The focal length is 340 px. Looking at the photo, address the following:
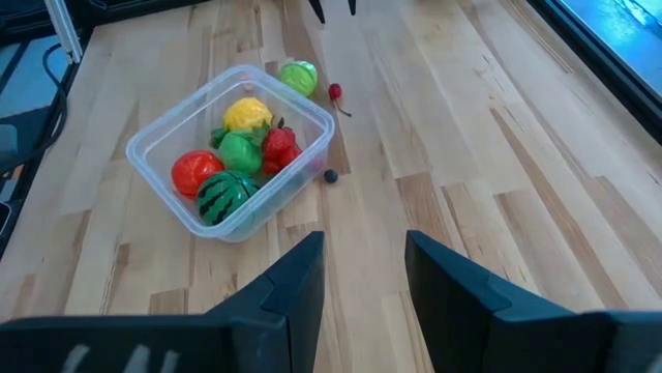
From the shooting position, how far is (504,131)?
1.291 ft

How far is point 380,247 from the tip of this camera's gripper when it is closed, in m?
0.230

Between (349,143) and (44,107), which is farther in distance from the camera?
(44,107)

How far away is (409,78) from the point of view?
0.459 m

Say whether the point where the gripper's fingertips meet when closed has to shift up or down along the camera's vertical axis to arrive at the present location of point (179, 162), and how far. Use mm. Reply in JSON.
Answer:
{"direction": "up", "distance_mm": 47}

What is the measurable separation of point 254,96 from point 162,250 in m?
0.208

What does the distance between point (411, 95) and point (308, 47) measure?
0.632ft

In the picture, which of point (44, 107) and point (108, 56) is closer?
point (44, 107)

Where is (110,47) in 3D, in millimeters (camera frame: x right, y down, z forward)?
(-410, -256, 601)

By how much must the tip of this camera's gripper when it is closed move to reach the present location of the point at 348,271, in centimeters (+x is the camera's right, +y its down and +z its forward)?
(0.0, 6.1, 21.5)

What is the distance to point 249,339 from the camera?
0.136 ft

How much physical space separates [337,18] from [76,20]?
20.19 inches

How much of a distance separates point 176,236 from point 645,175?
19.68 inches

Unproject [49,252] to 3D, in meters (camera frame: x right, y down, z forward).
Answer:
(-0.325, 0.072, 0.375)

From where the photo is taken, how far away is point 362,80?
0.468m

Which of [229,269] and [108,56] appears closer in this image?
[229,269]

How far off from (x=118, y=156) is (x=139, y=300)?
0.696 ft

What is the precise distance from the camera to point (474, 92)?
1.415 ft

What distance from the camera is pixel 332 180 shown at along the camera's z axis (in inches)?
14.89

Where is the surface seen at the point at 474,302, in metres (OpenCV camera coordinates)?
(0.026, 0.021, 0.063)

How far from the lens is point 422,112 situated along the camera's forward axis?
16.64 inches

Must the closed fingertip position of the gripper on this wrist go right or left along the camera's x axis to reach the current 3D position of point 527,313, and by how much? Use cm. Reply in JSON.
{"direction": "right", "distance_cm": 2.2}

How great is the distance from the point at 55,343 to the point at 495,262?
33.4cm

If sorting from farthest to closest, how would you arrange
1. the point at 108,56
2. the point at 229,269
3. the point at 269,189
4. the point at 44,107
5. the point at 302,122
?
the point at 108,56
the point at 44,107
the point at 302,122
the point at 229,269
the point at 269,189

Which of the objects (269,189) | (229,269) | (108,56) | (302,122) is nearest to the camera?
(269,189)

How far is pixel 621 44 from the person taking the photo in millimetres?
431

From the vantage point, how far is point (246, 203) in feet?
0.981
